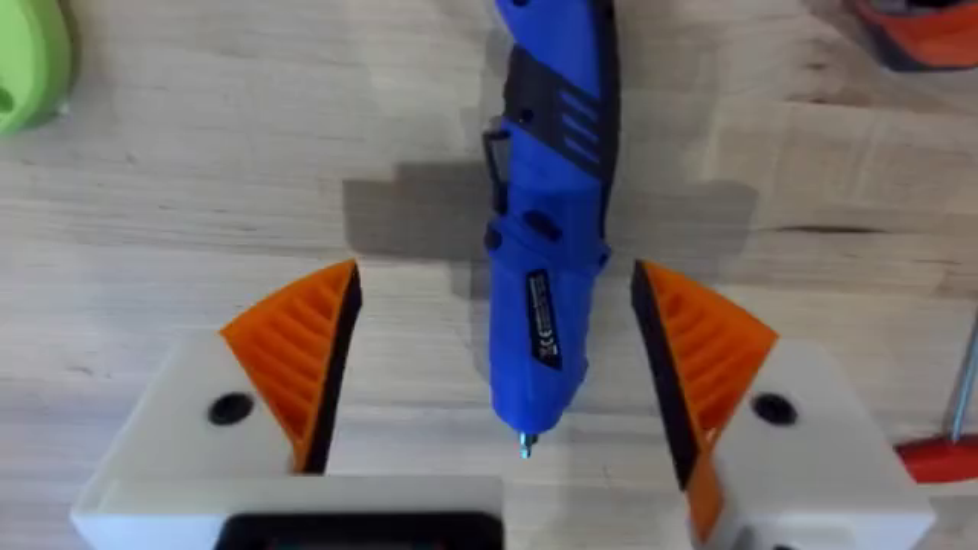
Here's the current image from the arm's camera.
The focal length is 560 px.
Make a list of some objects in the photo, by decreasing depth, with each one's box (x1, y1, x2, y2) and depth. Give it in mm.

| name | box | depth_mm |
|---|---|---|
| orange and black tool | [897, 319, 978, 484] | 324 |
| blue electric screwdriver | [483, 0, 620, 458] | 213 |
| green plastic object | [0, 0, 72, 134] | 209 |

